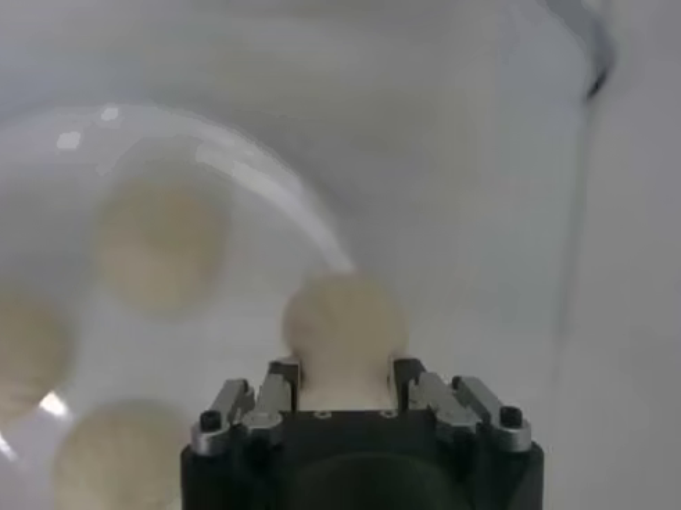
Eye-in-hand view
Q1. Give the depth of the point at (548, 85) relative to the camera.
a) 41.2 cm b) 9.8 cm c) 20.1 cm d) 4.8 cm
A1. a)

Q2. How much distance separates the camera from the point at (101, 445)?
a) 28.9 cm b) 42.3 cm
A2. a)

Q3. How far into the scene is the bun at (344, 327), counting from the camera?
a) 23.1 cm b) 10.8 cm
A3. a)

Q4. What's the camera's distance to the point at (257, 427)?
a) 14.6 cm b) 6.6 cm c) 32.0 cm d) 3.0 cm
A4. a)

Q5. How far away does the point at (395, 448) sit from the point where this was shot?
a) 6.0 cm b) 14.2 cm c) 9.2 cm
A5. b)

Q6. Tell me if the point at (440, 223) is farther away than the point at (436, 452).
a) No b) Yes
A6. b)

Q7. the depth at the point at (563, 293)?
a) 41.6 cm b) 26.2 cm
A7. a)

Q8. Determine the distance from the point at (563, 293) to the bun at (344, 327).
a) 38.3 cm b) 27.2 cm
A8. b)

